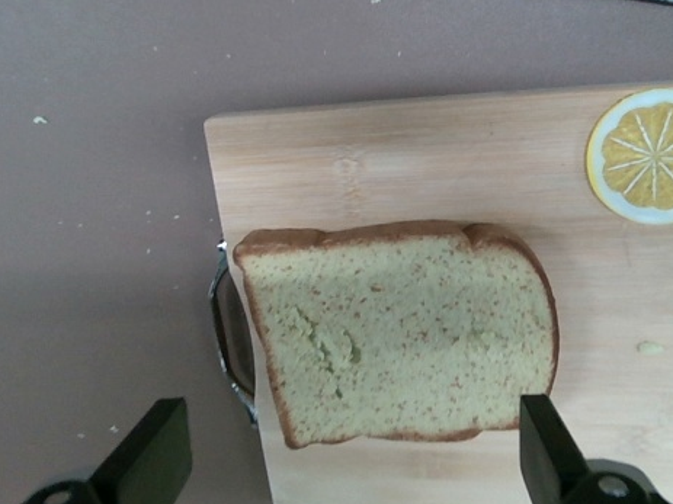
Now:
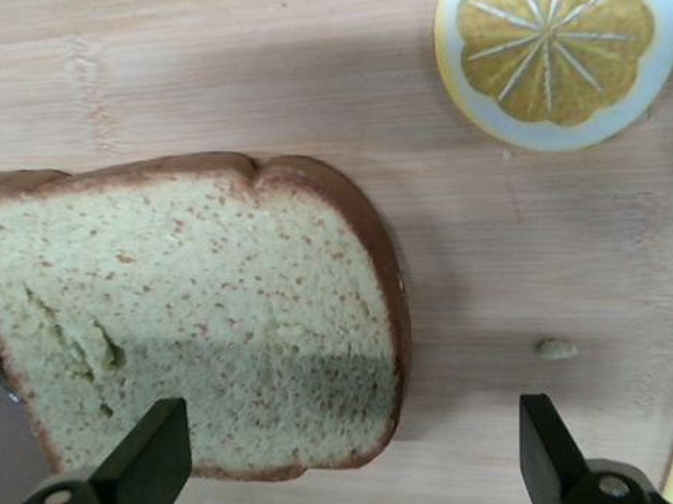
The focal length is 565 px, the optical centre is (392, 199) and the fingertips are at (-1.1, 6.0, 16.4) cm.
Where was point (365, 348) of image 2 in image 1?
[534, 346]
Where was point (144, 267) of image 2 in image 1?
[389, 295]
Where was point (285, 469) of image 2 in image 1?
[466, 432]
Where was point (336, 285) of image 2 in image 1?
[520, 305]
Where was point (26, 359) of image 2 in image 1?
[285, 358]
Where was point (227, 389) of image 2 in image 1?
[433, 376]
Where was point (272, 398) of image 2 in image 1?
[465, 381]
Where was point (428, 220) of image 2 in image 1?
[570, 264]
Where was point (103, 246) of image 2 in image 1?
[362, 280]
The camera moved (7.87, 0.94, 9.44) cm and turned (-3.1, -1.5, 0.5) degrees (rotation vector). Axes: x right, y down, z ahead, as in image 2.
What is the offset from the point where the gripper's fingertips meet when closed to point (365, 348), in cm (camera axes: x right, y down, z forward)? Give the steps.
In image 1: (534, 346)
Lens distortion: small
Without the rotation = (534, 346) rotated by (3.1, 1.5, -0.5) degrees = (549, 313)
Parallax in x = 549 - 365 = 184 px
Pixels from centre = 549 - 392 = 157 px
Depth = (focal length * move right - pixels from centre * move ahead) / parallax = (565 * 7.87 - 157 * 9.44) / 184 = (4446.55 - 1482.08) / 184 = 2964.47 / 184 = 16.1 cm
Right of the camera = (x - centre x) * depth / focal length = (365 - 392) * 16.1 / 565 = -0.8 cm
Down from the camera = (y - centre y) * depth / focal length = (348 - 199) * 16.1 / 565 = 4.2 cm
From the fingertips = (right, down, depth) - fingertips = (-0.8, 4.2, 16.1) - (-1.1, 6.0, 16.4) = (0.3, -1.8, -0.3) cm
Between the fingers? maybe
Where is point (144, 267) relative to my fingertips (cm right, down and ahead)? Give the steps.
In image 1: (389, 295)
Lens distortion: small
Without the rotation = (389, 295) rotated by (3.1, 1.5, -0.5) degrees = (404, 264)
Parallax in x = 404 - 144 = 260 px
Pixels from centre = 404 - 392 = 12 px
Depth = (focal length * move right - pixels from centre * move ahead) / parallax = (565 * 7.87 - 12 * 9.44) / 260 = (4446.55 - 113.28) / 260 = 4333.27 / 260 = 16.7 cm
Right of the camera = (x - centre x) * depth / focal length = (144 - 392) * 16.7 / 565 = -7.3 cm
Down from the camera = (y - centre y) * depth / focal length = (267 - 199) * 16.7 / 565 = 2.0 cm
From the fingertips = (right, down, depth) - fingertips = (-7.3, 2.0, 16.7) - (-1.1, 6.0, 16.4) = (-6.2, -4.0, 0.3) cm
Between the fingers? no
